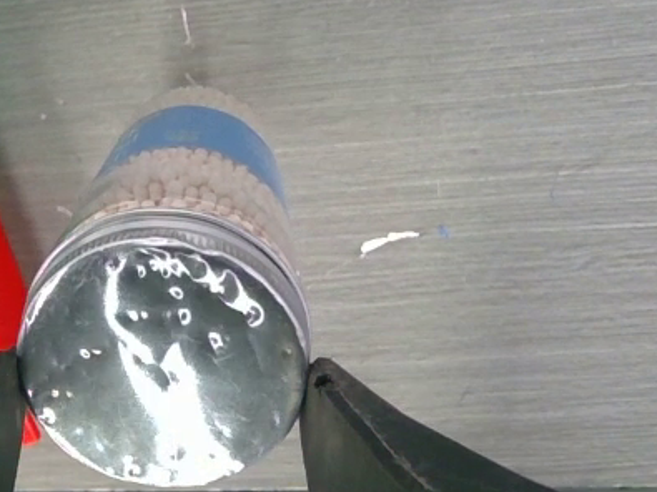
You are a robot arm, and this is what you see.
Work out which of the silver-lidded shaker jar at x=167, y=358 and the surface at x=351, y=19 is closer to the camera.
silver-lidded shaker jar at x=167, y=358
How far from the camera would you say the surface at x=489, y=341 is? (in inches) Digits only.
16.1
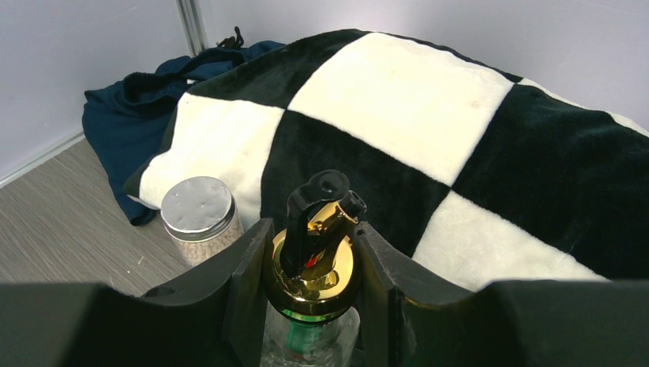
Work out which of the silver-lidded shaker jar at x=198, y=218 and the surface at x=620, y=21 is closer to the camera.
silver-lidded shaker jar at x=198, y=218
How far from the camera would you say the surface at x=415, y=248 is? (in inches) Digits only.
10.2
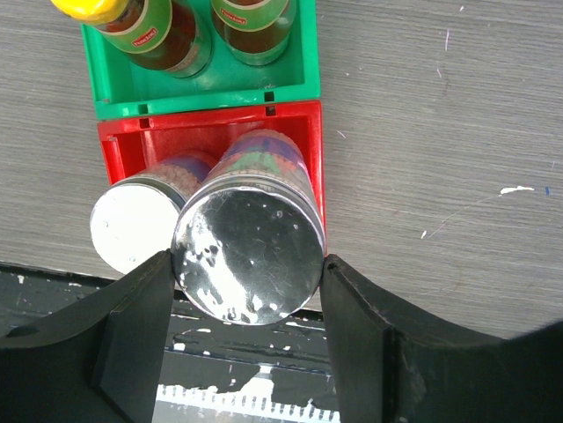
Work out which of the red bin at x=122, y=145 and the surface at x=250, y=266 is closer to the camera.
surface at x=250, y=266
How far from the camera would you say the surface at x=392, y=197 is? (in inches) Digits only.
14.2
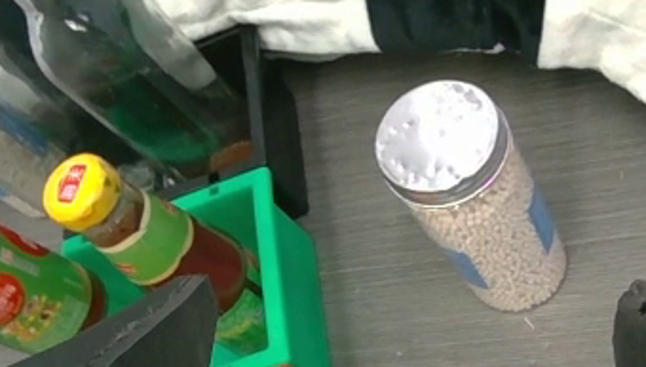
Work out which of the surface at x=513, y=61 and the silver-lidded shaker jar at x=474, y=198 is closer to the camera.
silver-lidded shaker jar at x=474, y=198
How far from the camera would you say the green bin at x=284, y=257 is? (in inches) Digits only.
18.0
